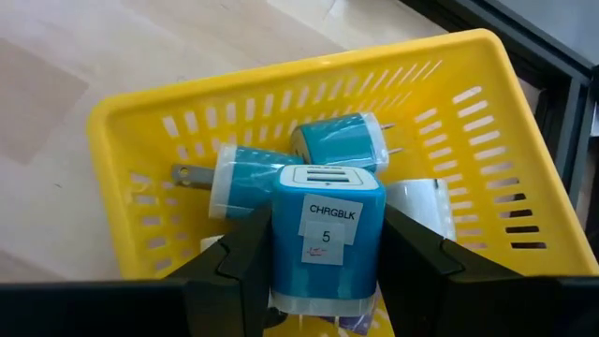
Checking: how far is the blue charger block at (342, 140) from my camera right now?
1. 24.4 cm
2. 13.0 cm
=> 2. 13.0 cm
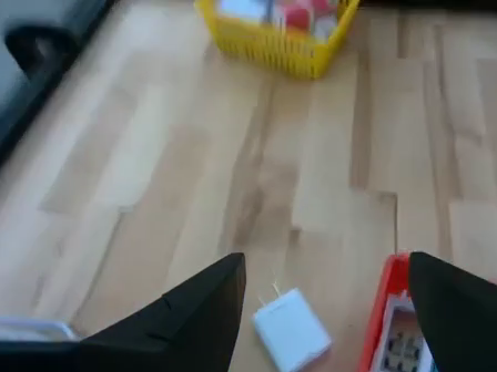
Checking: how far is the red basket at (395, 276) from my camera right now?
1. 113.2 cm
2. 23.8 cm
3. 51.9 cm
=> 2. 23.8 cm
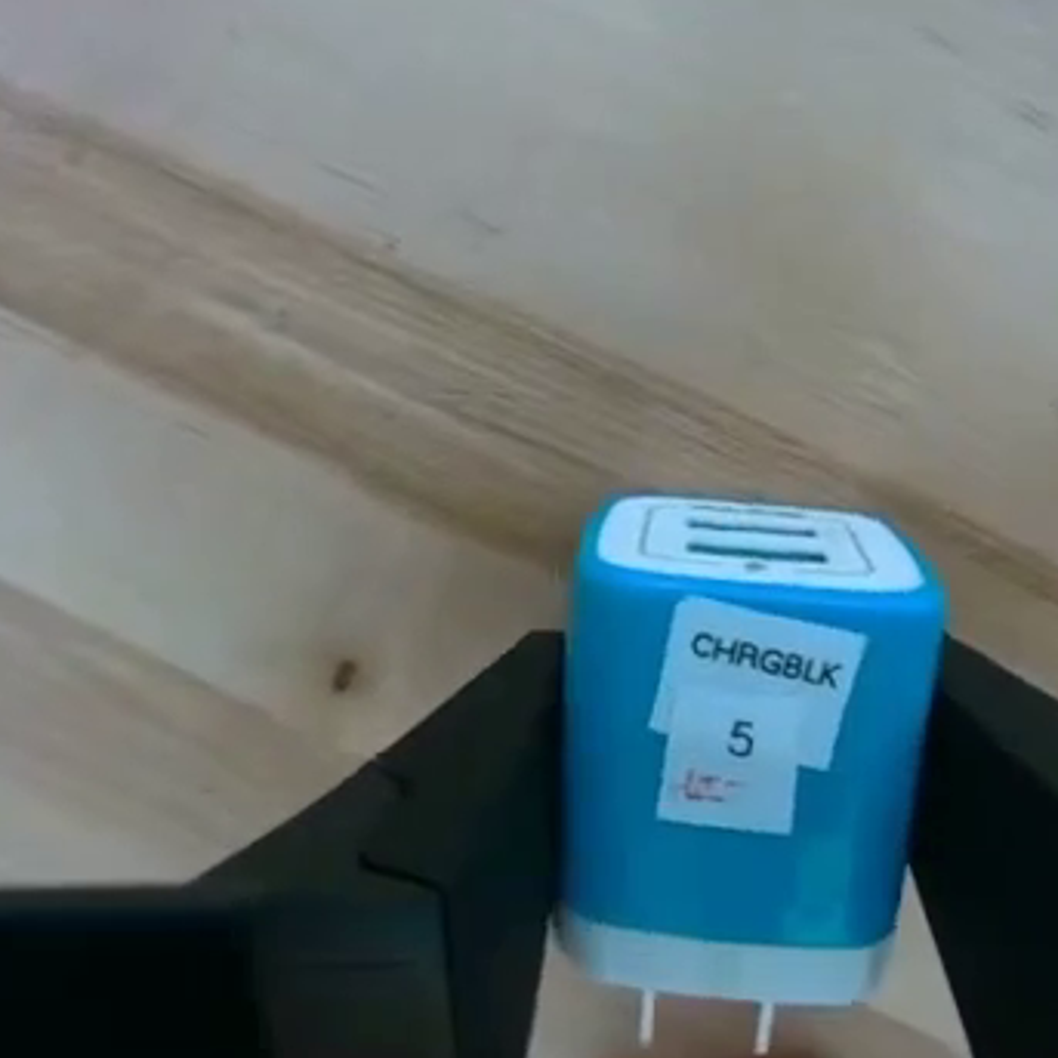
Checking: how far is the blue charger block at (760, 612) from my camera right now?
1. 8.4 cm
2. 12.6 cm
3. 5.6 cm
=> 1. 8.4 cm
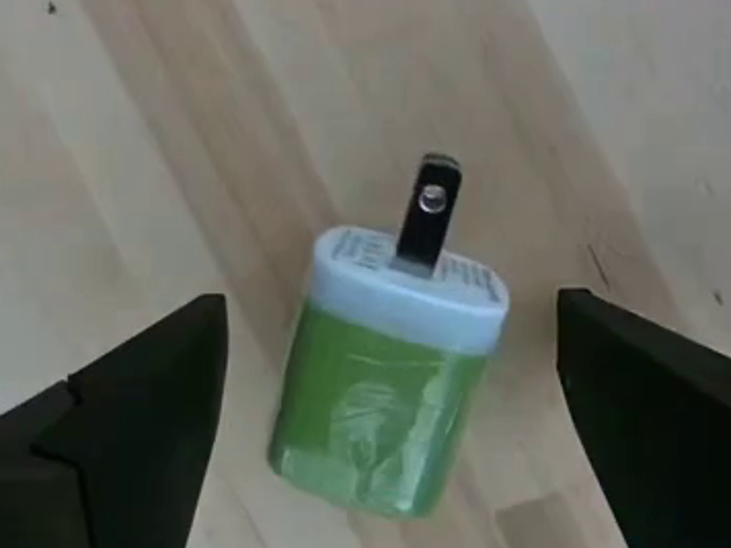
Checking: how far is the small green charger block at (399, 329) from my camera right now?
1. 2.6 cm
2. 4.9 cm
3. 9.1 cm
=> 3. 9.1 cm
